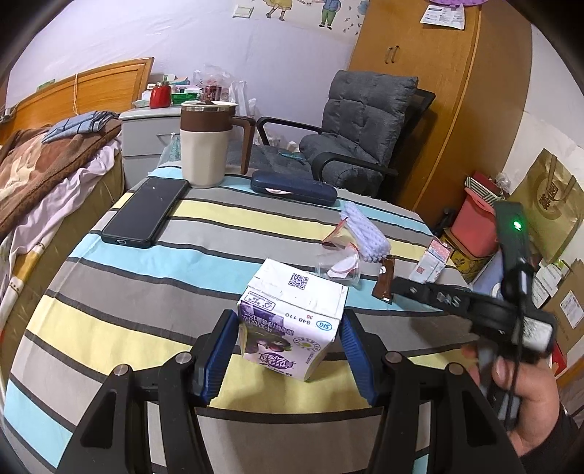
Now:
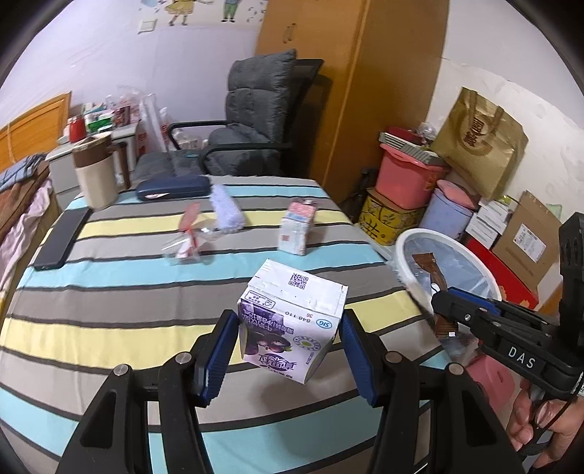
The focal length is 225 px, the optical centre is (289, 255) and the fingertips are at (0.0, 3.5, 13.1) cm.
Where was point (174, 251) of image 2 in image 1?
[327, 267]
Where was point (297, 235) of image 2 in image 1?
[432, 271]
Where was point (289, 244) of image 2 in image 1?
[421, 277]
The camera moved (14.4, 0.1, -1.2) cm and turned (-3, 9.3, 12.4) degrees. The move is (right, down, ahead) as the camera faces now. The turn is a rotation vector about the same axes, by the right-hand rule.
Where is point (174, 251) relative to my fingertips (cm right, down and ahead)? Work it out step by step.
Match in image 1: (327, 267)
Lens distortion: too large to triangulate
Depth by eye ≈ 26.7 cm
Right of the camera ≈ -15.0 cm
Down from the camera ≈ -0.5 cm
From the fingertips = (right, down, depth) - fingertips = (-15.0, -0.5, 26.7) - (0.0, 3.5, 13.1) = (-15.0, -4.0, 13.6) cm
Between the fingers? no
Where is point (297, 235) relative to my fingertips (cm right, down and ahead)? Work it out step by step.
Match in image 1: (432, 271)
Lens distortion: too large to triangulate
Depth by eye ≈ 28.4 cm
Right of the camera = (x - centre x) * depth / focal length = (297 - 289) * 28.4 / 225 = 1.0 cm
Down from the camera = (y - centre y) * depth / focal length = (235 - 255) * 28.4 / 225 = -2.5 cm
From the fingertips = (right, down, depth) - fingertips = (1.0, -2.5, 28.4) - (0.0, 3.5, 13.1) = (1.0, -6.0, 15.3) cm
Between the fingers? no
